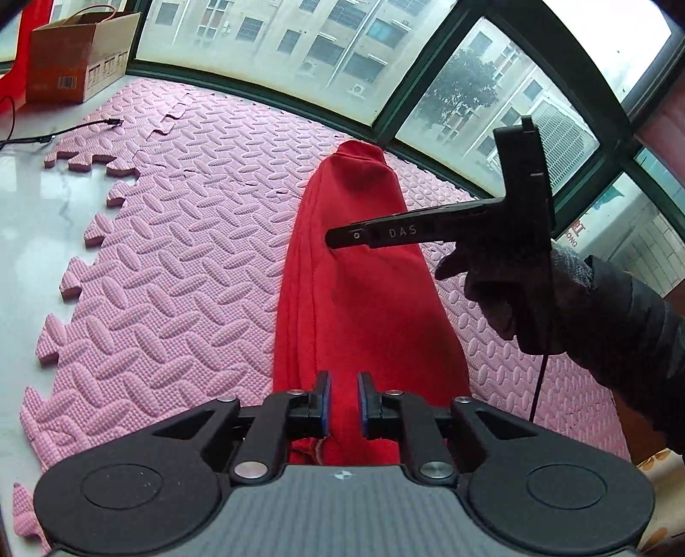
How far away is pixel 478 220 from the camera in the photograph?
0.191m

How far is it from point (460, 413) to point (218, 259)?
230 mm

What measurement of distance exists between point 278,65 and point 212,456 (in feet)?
2.216

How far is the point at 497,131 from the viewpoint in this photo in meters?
0.167

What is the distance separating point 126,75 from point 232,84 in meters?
0.231

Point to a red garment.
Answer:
(355, 274)

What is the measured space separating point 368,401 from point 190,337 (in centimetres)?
14.6

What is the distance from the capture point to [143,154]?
11.14 inches

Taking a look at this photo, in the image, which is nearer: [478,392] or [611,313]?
[611,313]

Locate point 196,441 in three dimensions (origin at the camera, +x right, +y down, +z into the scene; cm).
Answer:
(-3.7, 3.4, 6.8)

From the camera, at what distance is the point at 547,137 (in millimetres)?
649

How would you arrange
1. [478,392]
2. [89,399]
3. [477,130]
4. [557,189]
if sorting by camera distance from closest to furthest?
[89,399] < [478,392] < [477,130] < [557,189]

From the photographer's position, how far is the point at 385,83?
0.552 m

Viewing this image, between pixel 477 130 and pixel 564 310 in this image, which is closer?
pixel 564 310

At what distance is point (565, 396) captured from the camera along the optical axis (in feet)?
1.295

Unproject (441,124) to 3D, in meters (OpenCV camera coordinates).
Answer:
(0.226, -0.415, 0.634)

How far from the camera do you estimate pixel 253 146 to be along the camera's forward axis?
387 millimetres

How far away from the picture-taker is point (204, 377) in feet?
0.624

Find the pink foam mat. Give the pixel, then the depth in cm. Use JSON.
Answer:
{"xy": [180, 266], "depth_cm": 23.0}
